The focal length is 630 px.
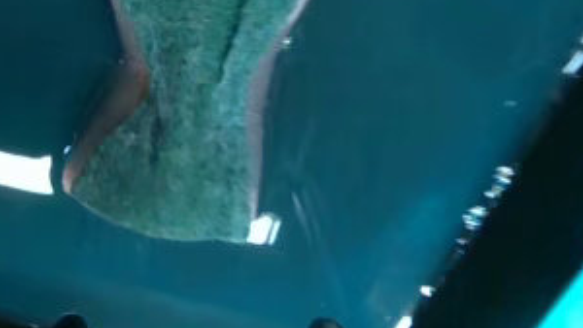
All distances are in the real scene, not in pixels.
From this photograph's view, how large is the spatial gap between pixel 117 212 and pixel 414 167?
92 mm

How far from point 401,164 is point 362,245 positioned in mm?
32

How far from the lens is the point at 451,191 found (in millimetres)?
209

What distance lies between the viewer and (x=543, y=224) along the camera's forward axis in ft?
0.652

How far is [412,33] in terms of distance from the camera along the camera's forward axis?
178 millimetres

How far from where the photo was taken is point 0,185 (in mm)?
183

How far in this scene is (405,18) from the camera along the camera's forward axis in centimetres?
17.5

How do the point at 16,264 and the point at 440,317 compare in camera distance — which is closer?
the point at 16,264

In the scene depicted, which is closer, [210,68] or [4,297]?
[210,68]

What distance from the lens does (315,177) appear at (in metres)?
0.198

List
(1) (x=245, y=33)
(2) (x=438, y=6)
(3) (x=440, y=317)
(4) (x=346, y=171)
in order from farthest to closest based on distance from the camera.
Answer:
(3) (x=440, y=317) → (4) (x=346, y=171) → (2) (x=438, y=6) → (1) (x=245, y=33)

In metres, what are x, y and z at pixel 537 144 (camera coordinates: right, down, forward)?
(0.073, -0.006, 0.201)

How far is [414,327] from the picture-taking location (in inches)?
9.21

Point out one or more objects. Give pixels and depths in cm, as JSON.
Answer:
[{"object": "green sponge", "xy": [206, 65], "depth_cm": 15.1}]

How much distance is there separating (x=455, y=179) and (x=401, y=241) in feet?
0.090

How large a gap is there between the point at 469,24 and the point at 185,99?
8.1 centimetres

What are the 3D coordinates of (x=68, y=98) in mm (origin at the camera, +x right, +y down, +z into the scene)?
(-63, -19, 172)

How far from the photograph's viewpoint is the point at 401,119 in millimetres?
192
